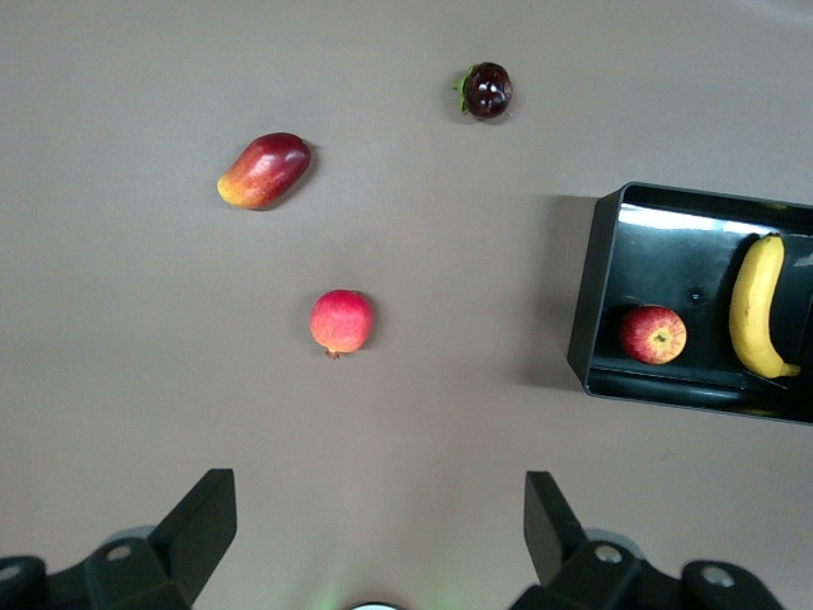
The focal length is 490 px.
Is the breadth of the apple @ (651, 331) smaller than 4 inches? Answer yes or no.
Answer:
yes
